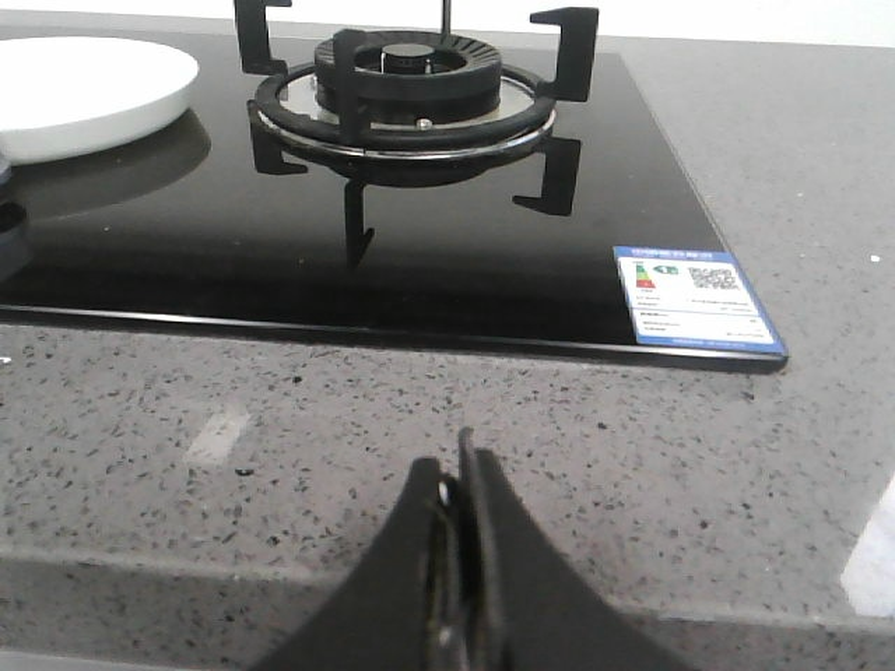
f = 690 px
sideways offset the label vs gripper
[1] left by 3.4 inches
[2] right by 3.4 inches
2
From the fingertips, how far forward (along the gripper axis) is the label?
[1] 3.2 inches
[2] 5.4 inches
[3] 8.9 inches
2
